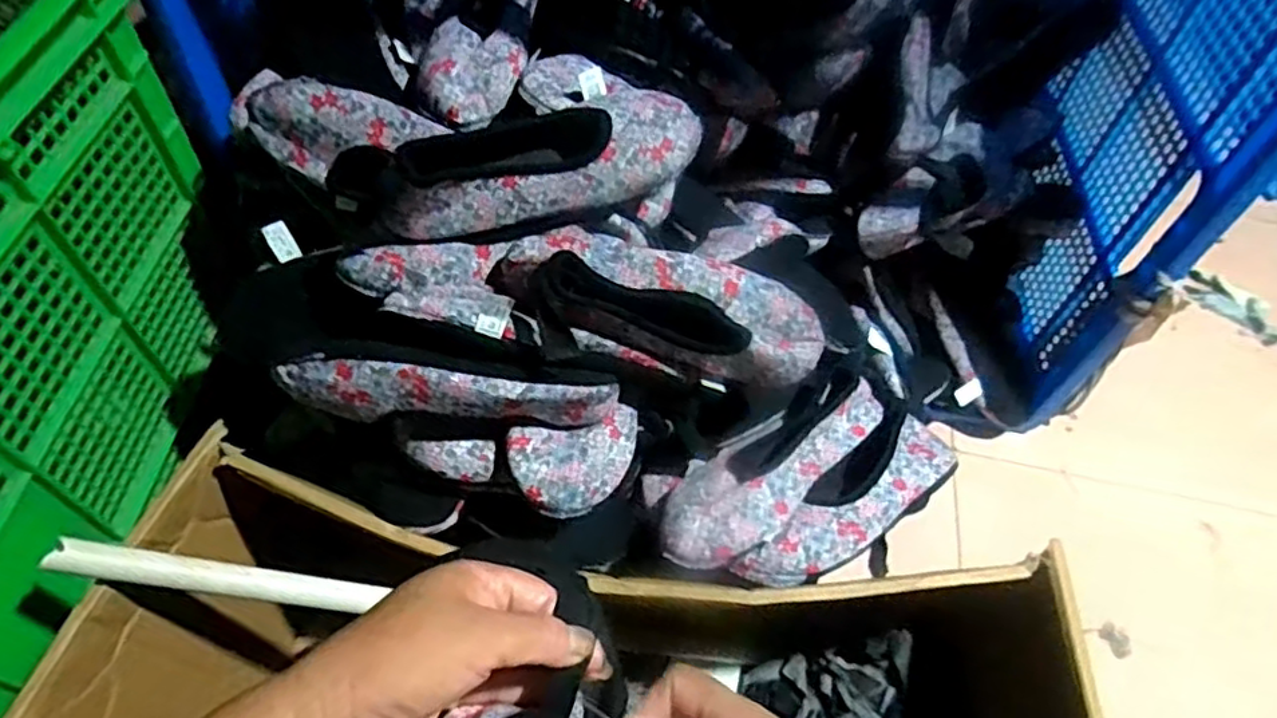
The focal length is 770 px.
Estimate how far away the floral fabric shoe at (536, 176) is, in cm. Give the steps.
Edge pixels: (339, 199), (701, 123)
Actual size across the view ≈ 29.3 cm
Size in pixels = √((701 - 339)² + (199 - 123)²) = 370 px
Depth = focal length · actual size / size in pixels = 770 · 29.3 / 370 = 61.0 cm
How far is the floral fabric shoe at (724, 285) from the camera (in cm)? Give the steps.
Edge pixels: (517, 241), (820, 359)
Actual size across the view ≈ 25.8 cm
Size in pixels = √((820 - 517)² + (359 - 241)²) = 325 px
Depth = focal length · actual size / size in pixels = 770 · 25.8 / 325 = 61.1 cm
